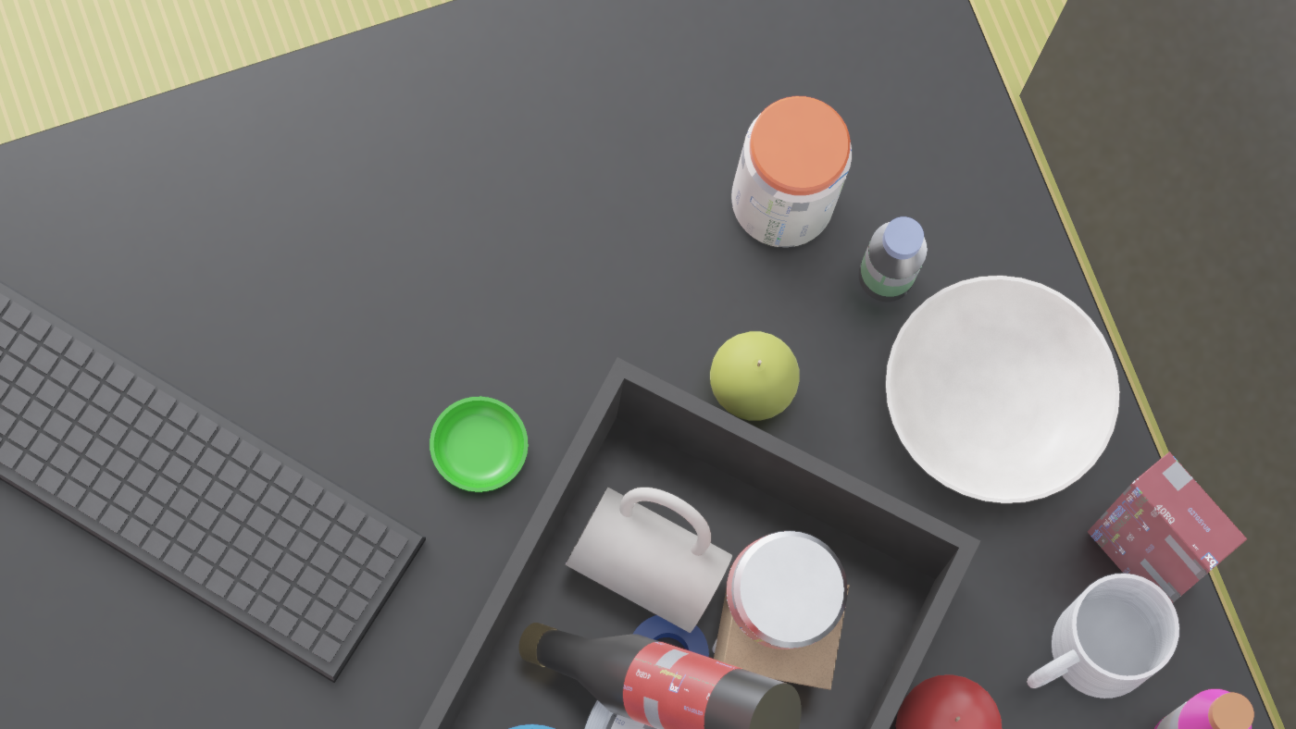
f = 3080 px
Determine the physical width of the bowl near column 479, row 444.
About 0.07 m.
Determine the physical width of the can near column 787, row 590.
About 0.09 m.
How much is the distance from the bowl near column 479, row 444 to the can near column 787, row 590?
About 0.29 m.
